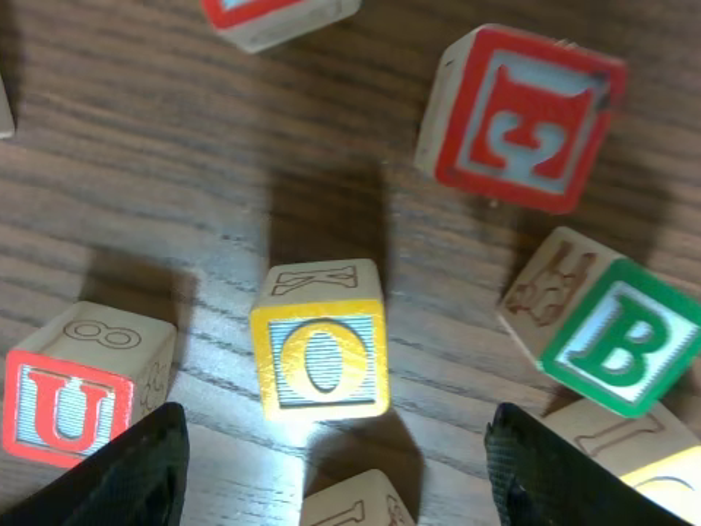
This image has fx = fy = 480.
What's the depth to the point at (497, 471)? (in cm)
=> Close to 8.7 centimetres.
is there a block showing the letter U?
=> yes, there is
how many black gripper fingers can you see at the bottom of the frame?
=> There are two black gripper fingers.
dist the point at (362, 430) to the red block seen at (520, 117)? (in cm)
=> Close to 10.0 centimetres.
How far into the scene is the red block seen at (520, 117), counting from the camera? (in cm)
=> The camera is 9.1 centimetres from the red block seen at (520, 117).
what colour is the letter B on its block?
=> The letter B is green.
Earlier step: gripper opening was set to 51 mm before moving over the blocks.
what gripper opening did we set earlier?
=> 51 mm
